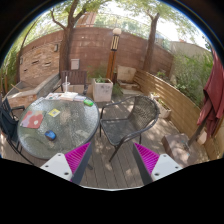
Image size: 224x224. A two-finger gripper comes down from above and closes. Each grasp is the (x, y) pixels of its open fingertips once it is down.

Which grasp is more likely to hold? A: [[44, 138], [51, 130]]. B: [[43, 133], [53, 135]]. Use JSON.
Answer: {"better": "A", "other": "finger_hits_object"}

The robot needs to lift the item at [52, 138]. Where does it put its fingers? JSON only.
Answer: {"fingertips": [[47, 141], [53, 131]]}

